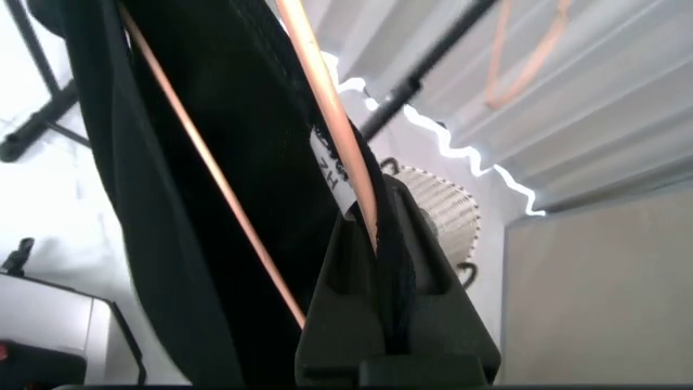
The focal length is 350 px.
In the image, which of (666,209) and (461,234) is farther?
(666,209)

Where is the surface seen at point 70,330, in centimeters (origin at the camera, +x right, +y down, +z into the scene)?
(-52.0, 26.1, 65.6)

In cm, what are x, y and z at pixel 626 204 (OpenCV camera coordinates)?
(103.0, 3.6, 125.1)

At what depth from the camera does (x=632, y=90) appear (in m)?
1.18

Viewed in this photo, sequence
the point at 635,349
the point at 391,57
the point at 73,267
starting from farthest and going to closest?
1. the point at 391,57
2. the point at 635,349
3. the point at 73,267

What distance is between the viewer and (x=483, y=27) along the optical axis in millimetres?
1154

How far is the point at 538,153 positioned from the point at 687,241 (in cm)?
62.1

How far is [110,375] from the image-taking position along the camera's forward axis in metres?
0.65

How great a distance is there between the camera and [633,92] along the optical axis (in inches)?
46.94

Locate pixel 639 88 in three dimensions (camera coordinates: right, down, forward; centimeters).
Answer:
(101.2, -36.3, 117.5)

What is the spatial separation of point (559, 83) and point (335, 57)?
2.821ft

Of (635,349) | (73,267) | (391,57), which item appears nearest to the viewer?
(73,267)

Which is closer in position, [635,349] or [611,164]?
[635,349]

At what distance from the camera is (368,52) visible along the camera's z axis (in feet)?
4.37

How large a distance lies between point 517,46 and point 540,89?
0.678ft

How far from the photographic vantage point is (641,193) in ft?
4.08

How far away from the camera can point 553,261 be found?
137.3 centimetres

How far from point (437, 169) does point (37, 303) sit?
1.40m

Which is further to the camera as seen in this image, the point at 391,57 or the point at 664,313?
the point at 391,57

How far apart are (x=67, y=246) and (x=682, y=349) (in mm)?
1674

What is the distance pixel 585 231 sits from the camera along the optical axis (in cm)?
132.8

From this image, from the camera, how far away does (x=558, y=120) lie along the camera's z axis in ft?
4.50

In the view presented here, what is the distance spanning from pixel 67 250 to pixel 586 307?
1601 millimetres
